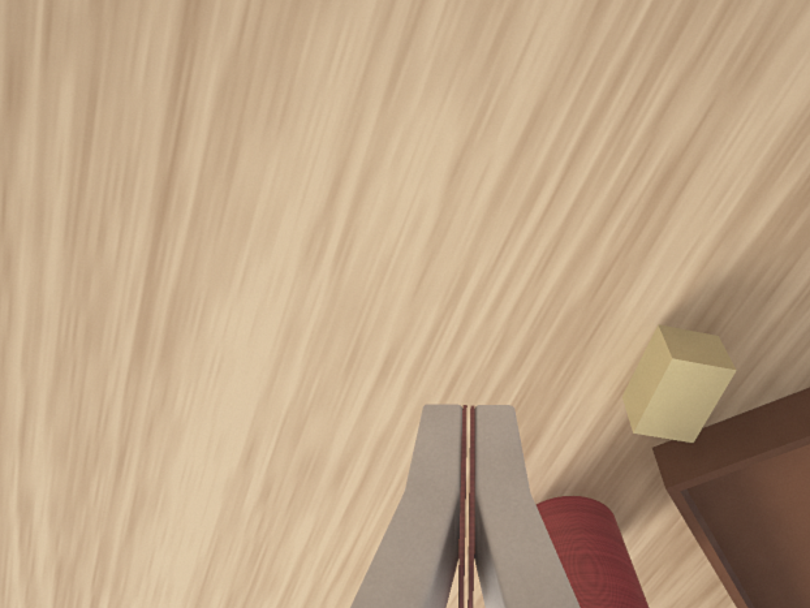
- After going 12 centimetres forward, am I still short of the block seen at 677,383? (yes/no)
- no
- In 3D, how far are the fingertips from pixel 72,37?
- The distance from the fingertips to pixel 72,37 is 16.2 centimetres.
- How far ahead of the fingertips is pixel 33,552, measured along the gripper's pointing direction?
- Projected onto the approach axis, the distance from the fingertips to pixel 33,552 comes to 9.4 centimetres.
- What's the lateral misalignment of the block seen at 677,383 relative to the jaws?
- The left/right gap between the gripper fingers and the block seen at 677,383 measures 7.6 centimetres right.
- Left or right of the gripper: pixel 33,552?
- Relative to the end effector, pixel 33,552 falls on the left.
